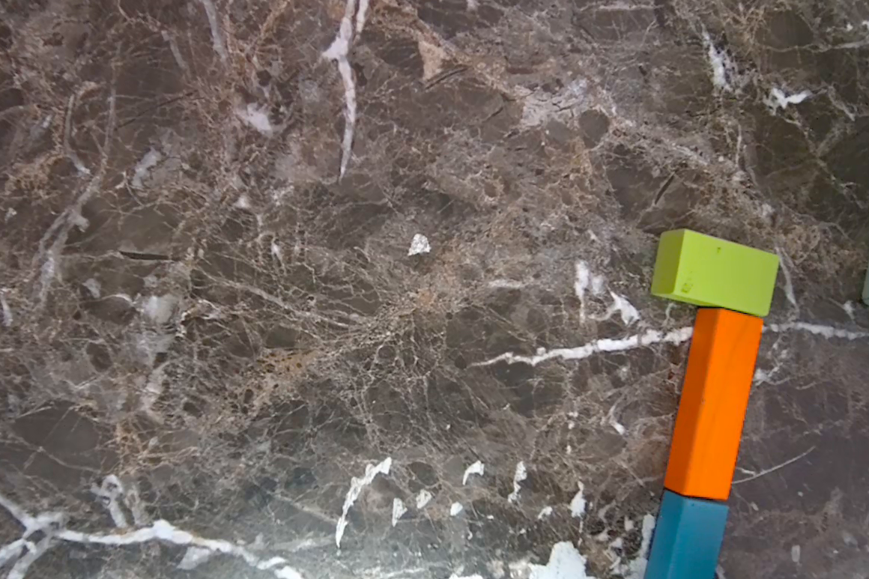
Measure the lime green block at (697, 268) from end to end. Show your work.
Real size ≈ 6.4 cm
Edges: (656, 259), (773, 286)
Size in the image = √((773 − 656)² + (286 − 259)²) = 120 px
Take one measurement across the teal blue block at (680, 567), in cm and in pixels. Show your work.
Real size ≈ 3.4 cm
Edges: (648, 560), (714, 575)
Size in the image = √((714 − 648)² + (575 − 560)²) = 68 px
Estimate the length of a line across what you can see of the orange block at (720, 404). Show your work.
Real size ≈ 3.3 cm
Edges: (681, 397), (745, 410)
Size in the image = √((745 − 681)² + (410 − 397)²) = 65 px
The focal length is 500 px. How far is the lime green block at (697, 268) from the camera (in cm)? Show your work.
Distance = focal length × real size ÷ size in the image = 500 × 6.4 ÷ 120 = 26.7 cm
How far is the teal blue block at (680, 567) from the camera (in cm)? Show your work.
Distance = focal length × real size ÷ size in the image = 500 × 3.4 ÷ 68 = 25.0 cm
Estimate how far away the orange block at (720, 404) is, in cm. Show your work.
Distance = focal length × real size ÷ size in the image = 500 × 3.3 ÷ 65 = 25.4 cm
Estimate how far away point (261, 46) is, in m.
0.199
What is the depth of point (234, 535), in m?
0.213
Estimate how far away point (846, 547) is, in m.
0.307
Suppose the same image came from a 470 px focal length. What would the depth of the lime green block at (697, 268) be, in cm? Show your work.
Distance = focal length × real size ÷ size in the image = 470 × 6.4 ÷ 120 = 25.1 cm
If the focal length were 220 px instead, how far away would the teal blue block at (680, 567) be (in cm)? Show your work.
Distance = focal length × real size ÷ size in the image = 220 × 3.4 ÷ 68 = 11.0 cm
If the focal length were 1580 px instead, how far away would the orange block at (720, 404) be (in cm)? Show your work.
Distance = focal length × real size ÷ size in the image = 1580 × 3.3 ÷ 65 = 80.2 cm
